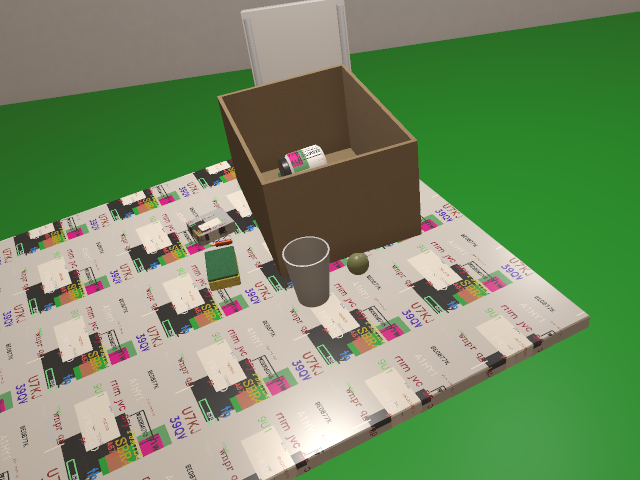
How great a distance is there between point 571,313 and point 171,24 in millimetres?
3610

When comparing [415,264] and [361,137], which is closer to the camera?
[415,264]

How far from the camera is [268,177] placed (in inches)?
64.57

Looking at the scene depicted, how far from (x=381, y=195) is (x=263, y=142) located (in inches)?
16.46

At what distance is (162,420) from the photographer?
3.638 ft

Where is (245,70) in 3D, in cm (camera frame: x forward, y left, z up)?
(439.9, 47.7, 108.5)

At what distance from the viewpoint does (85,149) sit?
3824 millimetres

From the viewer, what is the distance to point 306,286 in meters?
1.232

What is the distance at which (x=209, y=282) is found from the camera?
1329 mm

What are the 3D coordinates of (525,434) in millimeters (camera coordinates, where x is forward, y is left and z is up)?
(2050, -613, -580)

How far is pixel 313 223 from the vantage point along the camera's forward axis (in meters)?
1.298

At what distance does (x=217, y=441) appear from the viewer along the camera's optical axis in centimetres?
106.3

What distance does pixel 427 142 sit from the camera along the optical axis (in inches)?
135.01

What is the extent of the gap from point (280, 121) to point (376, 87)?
2491 millimetres

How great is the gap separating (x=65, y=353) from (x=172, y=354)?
20.7 centimetres

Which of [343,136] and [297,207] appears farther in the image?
[343,136]

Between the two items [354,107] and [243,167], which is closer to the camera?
[243,167]
